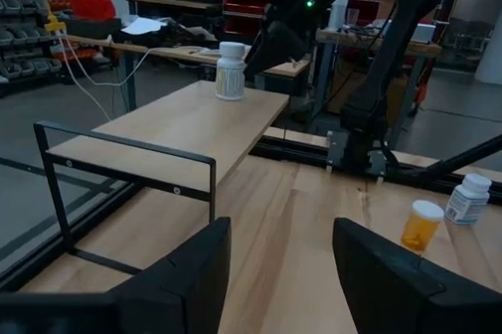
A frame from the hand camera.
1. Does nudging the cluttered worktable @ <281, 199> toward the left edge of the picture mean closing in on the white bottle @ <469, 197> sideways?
No
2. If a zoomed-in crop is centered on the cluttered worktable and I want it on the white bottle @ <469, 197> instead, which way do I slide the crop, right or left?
Right
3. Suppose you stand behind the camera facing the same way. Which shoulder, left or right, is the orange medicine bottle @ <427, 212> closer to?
Right
